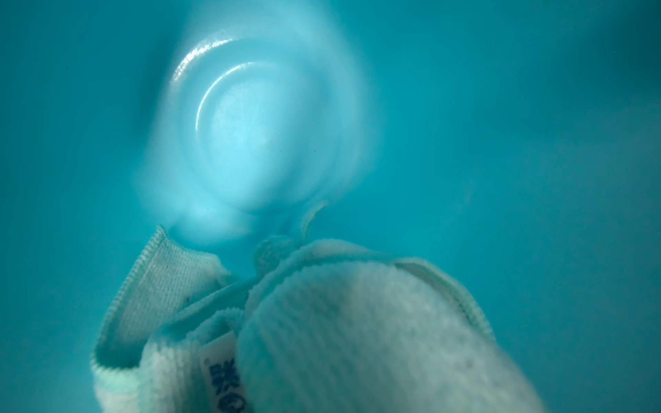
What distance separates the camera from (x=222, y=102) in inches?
5.87

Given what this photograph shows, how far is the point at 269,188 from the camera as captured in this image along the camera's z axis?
18.4cm

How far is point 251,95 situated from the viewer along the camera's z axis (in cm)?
15.3

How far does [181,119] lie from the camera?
0.142 metres

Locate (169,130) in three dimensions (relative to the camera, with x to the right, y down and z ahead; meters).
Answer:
(-0.093, -0.041, 0.141)

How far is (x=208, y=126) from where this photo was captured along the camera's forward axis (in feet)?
0.495

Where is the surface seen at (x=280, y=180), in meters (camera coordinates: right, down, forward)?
(-0.033, -0.017, 0.185)

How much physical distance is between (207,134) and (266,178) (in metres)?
0.050

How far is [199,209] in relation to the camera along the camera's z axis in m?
0.164

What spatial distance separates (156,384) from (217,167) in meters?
0.126

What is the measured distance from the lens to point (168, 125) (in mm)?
139

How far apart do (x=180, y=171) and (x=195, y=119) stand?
33 mm

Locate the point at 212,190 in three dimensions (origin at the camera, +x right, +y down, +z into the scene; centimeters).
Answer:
(-7.9, -0.9, 16.7)

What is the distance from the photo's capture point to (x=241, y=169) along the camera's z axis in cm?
17.1

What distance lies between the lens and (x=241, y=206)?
0.592 feet
